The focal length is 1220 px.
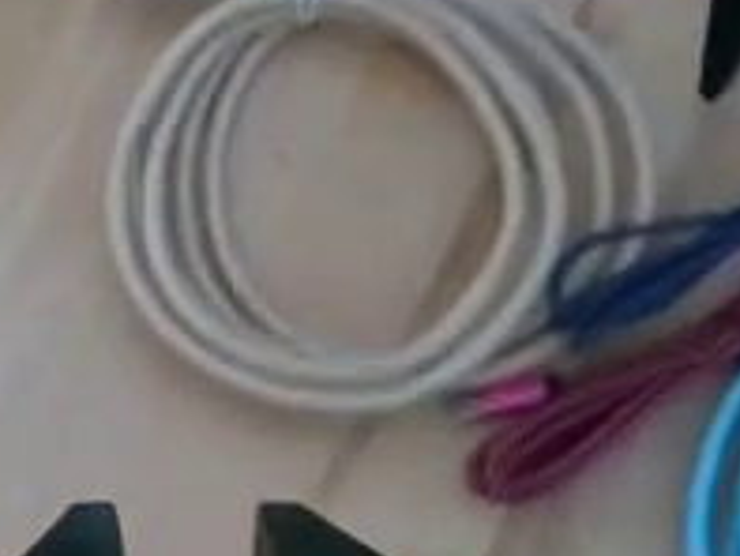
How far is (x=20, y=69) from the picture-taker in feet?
1.215

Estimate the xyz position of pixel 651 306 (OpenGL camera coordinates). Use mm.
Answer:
(74, -8, -364)

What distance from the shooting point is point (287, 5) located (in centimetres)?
38.4

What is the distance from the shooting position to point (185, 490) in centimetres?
33.5

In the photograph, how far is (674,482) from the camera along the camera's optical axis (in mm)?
360

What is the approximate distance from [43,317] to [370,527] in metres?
0.110

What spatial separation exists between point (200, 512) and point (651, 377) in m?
0.128

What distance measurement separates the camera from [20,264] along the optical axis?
1.145ft

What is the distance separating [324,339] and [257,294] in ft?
0.077

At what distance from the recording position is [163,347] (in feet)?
1.143

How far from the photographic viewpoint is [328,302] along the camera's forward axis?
1.186 feet

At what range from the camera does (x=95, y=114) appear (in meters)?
0.370

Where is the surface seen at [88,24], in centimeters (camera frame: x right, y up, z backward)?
(-8.9, 8.1, -38.0)

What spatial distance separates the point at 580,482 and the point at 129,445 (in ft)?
0.406

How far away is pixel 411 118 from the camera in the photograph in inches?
15.20

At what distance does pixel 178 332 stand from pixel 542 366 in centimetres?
10.3

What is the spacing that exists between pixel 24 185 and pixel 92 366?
2.40 inches

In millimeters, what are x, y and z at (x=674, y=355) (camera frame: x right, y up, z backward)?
(80, -22, -361)

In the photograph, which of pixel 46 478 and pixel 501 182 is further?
pixel 501 182
